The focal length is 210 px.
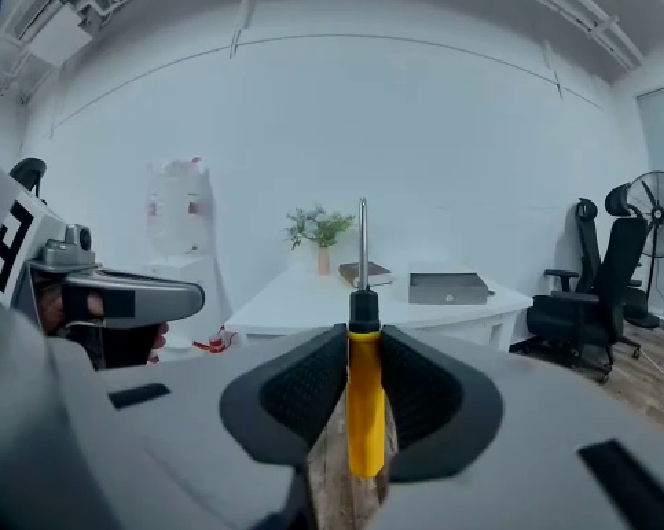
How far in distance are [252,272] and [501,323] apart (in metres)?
1.154

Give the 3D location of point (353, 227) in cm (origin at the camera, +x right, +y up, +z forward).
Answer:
(11.3, 19.6, 106.0)

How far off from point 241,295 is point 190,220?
1.609 ft

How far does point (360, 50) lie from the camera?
83.6cm

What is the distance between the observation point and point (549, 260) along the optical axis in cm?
101.8

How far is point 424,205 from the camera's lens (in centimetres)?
101.0

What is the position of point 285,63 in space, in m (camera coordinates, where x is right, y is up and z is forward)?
(-0.329, 1.165, 0.888)

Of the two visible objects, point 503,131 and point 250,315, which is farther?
point 503,131

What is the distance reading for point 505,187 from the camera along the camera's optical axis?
3.101ft

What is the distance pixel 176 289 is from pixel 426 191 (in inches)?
44.46

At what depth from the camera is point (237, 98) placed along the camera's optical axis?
951 millimetres

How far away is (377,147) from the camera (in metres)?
0.965

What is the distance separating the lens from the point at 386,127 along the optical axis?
937 mm

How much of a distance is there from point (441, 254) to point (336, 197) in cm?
66.9

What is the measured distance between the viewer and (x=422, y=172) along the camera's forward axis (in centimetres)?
97.4

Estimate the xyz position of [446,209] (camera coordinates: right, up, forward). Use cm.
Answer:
(62.8, 29.7, 100.5)

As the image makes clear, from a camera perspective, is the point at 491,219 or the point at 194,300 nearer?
the point at 194,300

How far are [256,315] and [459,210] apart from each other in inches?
43.62

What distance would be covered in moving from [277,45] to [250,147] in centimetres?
71.4

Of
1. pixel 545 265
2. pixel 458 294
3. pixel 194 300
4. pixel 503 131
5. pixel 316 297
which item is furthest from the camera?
pixel 545 265

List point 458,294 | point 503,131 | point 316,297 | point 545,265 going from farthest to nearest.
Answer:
point 545,265 → point 503,131 → point 316,297 → point 458,294

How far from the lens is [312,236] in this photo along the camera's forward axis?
0.939 m

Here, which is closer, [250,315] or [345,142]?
[250,315]
